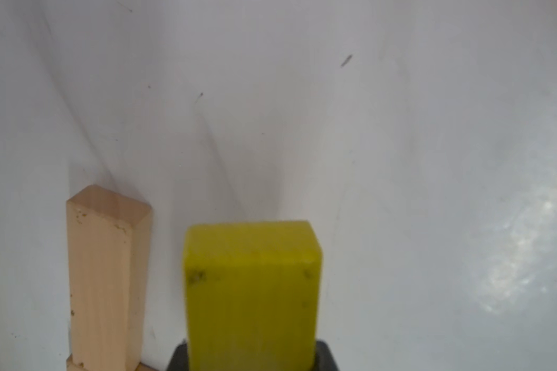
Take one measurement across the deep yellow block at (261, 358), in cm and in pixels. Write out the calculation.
Real size ~ 2.8 cm
Edges: (189, 358), (313, 358)
Size in the image = 313 - 189 = 124 px
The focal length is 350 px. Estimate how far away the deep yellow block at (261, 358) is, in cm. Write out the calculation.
Distance from the camera = focal length * real size / size in the image = 350 * 2.8 / 124 = 7.9 cm
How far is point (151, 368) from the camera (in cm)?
17.9
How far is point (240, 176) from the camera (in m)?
0.125
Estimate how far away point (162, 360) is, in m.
0.175
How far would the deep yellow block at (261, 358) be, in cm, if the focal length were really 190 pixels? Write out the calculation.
Distance from the camera = focal length * real size / size in the image = 190 * 2.8 / 124 = 4.3 cm
